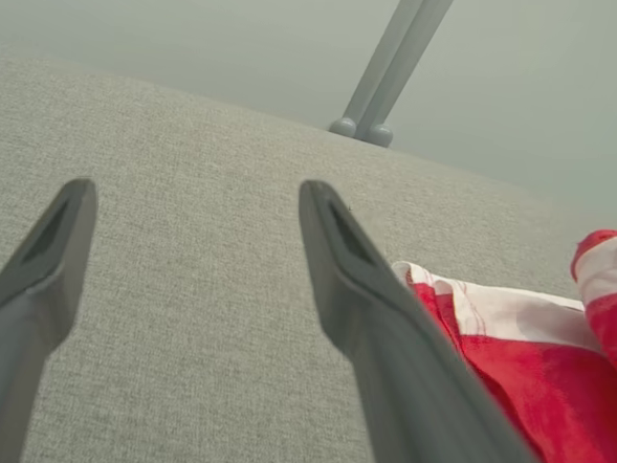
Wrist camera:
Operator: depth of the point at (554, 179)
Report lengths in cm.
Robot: 90.3 cm
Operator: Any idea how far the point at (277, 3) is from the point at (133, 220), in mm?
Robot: 472 mm
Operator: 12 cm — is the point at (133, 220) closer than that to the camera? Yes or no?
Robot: No
